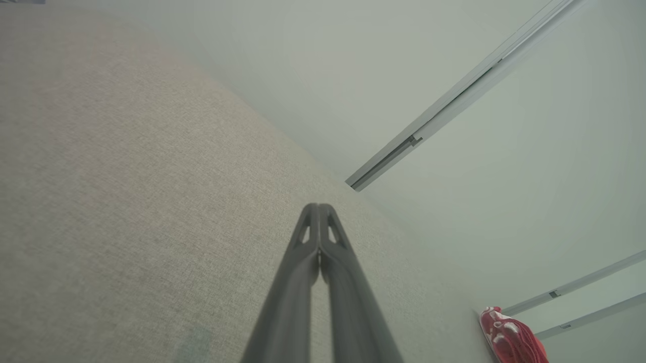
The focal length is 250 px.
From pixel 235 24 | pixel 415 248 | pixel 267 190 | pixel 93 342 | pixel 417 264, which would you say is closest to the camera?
pixel 93 342

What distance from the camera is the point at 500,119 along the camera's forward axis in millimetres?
670

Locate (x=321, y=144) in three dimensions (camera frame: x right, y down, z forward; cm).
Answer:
(-0.3, -14.6, 73.6)

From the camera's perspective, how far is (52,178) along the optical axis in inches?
5.94

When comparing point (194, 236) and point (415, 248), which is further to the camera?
point (415, 248)

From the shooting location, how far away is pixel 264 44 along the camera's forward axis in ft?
1.959

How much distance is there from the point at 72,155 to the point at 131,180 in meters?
0.040

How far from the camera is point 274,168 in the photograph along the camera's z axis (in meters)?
0.327

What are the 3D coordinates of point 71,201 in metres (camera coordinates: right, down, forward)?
(-0.160, 0.005, 0.151)

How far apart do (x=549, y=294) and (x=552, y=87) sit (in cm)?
91.9

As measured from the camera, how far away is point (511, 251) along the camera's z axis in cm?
92.4

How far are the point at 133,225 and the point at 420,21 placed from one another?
2.196 feet

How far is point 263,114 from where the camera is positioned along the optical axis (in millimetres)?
696

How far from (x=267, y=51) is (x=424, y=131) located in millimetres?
473

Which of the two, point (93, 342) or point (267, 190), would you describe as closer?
point (93, 342)

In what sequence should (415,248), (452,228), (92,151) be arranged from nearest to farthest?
(92,151), (415,248), (452,228)

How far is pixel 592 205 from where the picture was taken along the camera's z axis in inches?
31.08

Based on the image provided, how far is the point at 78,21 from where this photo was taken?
0.837 ft

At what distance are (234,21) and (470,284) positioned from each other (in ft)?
4.081

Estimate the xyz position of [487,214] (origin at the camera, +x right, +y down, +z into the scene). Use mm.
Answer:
(566, 72, 841)

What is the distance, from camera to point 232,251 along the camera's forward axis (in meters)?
0.205

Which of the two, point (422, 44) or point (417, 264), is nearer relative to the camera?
point (417, 264)

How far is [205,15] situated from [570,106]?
37.91 inches
